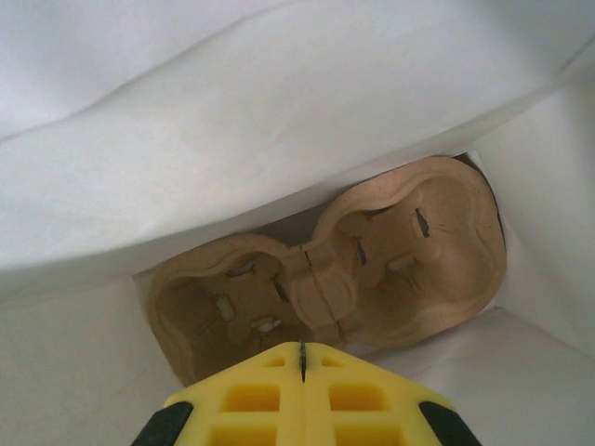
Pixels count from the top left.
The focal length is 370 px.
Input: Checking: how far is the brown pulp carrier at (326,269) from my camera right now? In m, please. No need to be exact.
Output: 0.21 meters.
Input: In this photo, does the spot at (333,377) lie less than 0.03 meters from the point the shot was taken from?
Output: No.
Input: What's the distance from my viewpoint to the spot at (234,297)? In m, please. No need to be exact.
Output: 0.25 meters.
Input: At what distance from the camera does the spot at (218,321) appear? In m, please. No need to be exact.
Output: 0.25 meters.
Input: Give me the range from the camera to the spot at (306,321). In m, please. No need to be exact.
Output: 0.22 meters.
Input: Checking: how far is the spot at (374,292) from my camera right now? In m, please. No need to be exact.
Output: 0.24 meters.
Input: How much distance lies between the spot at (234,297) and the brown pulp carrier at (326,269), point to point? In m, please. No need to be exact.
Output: 0.08 meters.
